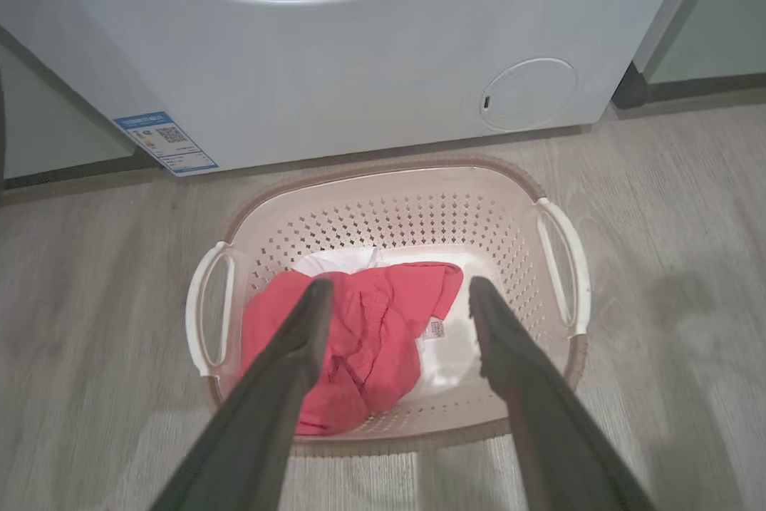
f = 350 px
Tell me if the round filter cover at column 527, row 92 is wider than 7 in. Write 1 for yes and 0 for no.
0
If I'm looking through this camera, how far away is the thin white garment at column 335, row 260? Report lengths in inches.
16.0
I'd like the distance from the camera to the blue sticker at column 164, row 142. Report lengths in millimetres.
429
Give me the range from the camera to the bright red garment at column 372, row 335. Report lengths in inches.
13.3
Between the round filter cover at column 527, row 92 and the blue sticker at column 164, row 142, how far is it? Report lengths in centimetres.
44.5
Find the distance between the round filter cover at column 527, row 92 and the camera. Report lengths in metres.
0.404
